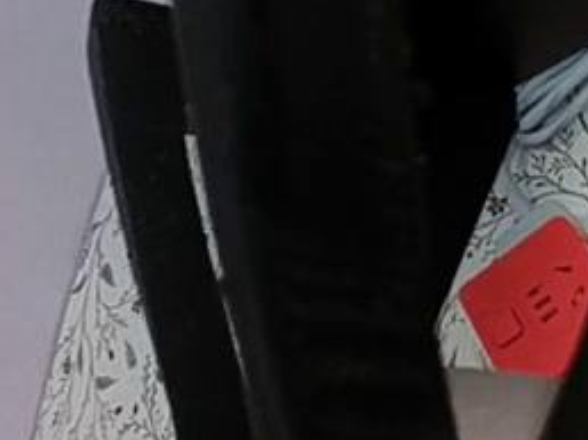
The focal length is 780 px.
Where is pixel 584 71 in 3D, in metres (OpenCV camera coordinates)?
(0.166, -0.084, 0.417)

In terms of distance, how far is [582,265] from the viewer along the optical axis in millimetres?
296

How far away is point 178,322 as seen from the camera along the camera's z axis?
0.102 metres

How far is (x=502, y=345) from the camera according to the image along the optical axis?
1.016ft

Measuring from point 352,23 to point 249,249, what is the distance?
0.045 ft

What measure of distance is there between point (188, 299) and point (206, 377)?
10mm

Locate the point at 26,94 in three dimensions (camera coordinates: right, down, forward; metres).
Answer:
(-0.251, -0.109, 0.690)

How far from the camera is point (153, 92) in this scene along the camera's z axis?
0.356 feet

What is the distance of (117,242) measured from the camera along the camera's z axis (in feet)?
2.278

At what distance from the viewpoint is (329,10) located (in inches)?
1.58

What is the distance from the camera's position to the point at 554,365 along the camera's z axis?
0.291 meters

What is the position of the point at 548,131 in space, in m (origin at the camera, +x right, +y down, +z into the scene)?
(0.146, -0.050, 0.427)

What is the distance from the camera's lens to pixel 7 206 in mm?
684

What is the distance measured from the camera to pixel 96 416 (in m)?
0.636
